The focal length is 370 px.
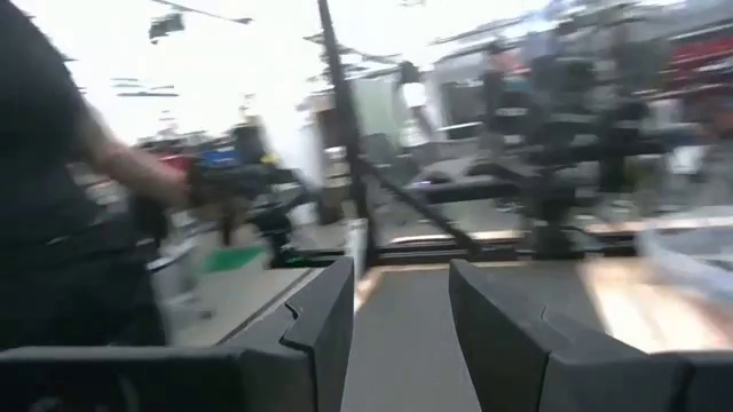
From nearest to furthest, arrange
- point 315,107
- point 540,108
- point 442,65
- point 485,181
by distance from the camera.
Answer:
point 540,108 → point 485,181 → point 442,65 → point 315,107

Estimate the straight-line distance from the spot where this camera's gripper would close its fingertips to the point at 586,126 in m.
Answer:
0.495

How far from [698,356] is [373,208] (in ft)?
2.380

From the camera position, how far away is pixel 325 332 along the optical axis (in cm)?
6.6

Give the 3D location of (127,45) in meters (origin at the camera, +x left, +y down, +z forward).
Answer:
(2.327, -1.582, 3.570)

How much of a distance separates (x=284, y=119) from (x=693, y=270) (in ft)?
12.310

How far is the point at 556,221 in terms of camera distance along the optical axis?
2.175ft

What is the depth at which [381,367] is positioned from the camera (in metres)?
0.464

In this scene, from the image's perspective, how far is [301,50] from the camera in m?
3.771

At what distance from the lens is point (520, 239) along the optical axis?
0.716 metres

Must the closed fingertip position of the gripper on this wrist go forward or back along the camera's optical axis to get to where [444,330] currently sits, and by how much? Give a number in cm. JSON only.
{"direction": "forward", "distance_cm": 40.7}

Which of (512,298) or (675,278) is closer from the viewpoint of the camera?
(512,298)

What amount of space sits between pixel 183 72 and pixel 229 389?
14.235 feet

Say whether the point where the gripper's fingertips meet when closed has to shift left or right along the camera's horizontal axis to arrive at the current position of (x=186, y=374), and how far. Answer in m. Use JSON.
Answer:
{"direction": "left", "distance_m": 0.028}

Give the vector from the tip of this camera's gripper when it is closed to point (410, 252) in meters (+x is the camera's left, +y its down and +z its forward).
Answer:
(-0.080, 0.075, 0.680)

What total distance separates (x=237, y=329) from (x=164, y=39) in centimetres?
296.4

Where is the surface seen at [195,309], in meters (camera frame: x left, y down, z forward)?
(1.249, 0.732, 2.680)

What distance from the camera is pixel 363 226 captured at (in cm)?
76.4

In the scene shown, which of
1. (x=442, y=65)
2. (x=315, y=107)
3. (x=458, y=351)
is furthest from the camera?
(x=315, y=107)

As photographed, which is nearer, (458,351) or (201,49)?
(458,351)

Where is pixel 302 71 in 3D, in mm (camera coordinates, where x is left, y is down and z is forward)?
(664, -1401, 3801)

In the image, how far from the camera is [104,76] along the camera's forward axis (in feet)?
11.637

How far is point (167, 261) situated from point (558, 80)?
2541 mm

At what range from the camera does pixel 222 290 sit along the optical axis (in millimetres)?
3101

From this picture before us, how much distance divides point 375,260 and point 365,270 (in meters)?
0.030

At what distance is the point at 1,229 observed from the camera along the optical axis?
16.93 inches

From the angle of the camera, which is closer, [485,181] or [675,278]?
[675,278]
